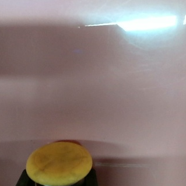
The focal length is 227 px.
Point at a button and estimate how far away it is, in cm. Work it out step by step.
Position in the image: (59, 163)
Edge pixels: (26, 164), (92, 164)
Span in the image = 92 - 26 = 66 px
True span ≈ 3.9 cm
Depth = focal length * true span / span in the image = 227 * 3.9 / 66 = 13.4 cm
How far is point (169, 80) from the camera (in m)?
0.135
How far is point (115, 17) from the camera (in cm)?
12.8
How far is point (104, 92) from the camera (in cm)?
14.1
